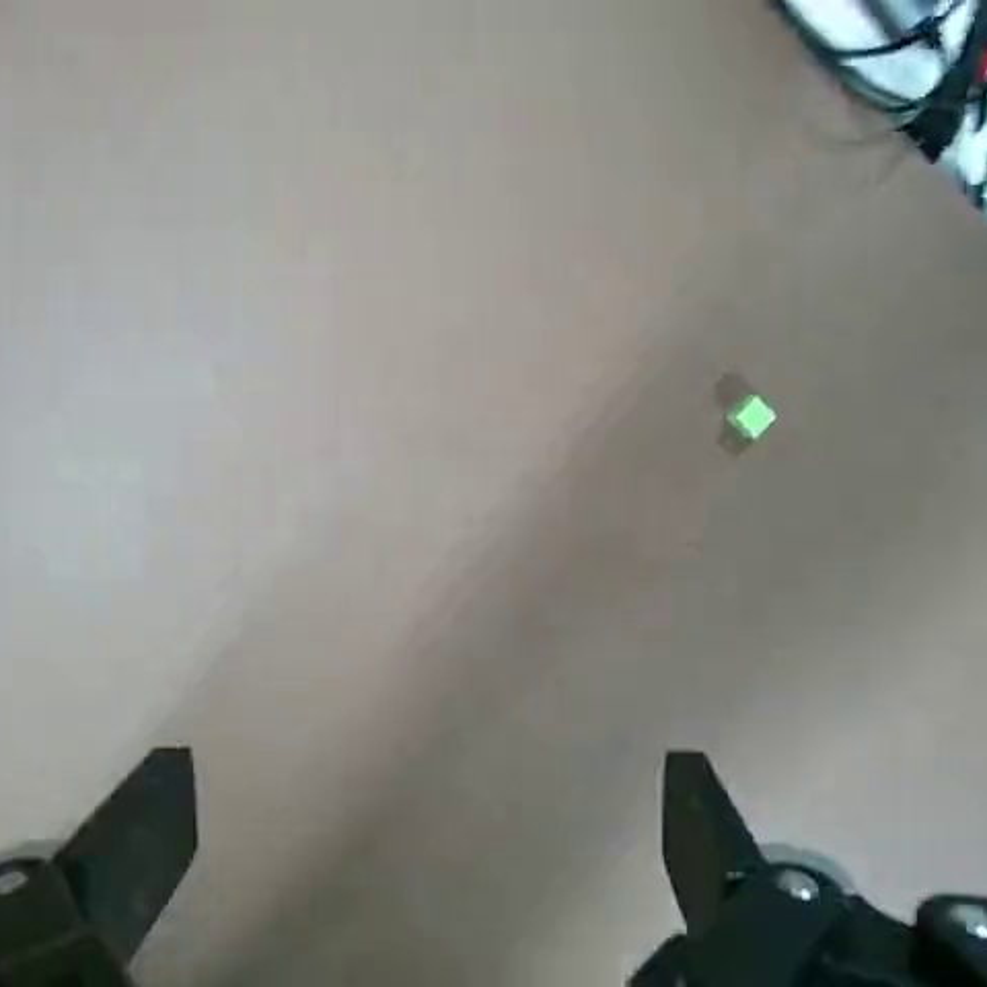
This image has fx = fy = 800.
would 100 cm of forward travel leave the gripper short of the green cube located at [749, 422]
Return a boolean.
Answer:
false
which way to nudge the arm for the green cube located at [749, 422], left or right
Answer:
Confirmed: right.
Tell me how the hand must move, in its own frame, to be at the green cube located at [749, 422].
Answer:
Shift 18.4 cm to the right, 5.7 cm up and 38.9 cm forward.
